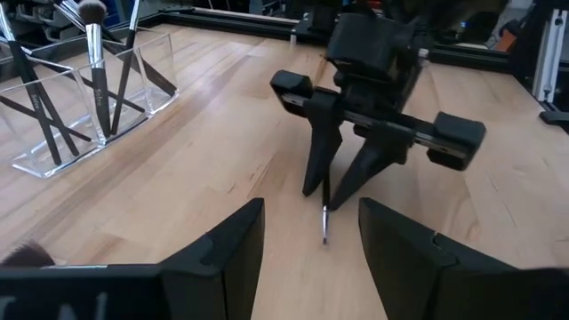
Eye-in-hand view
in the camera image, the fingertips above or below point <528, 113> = below
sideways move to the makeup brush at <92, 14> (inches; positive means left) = +8.1
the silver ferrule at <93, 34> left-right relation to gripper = left
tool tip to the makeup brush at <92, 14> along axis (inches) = 8.7
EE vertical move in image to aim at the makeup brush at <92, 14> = up
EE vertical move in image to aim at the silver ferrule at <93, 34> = up
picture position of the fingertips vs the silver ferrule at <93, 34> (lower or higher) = lower
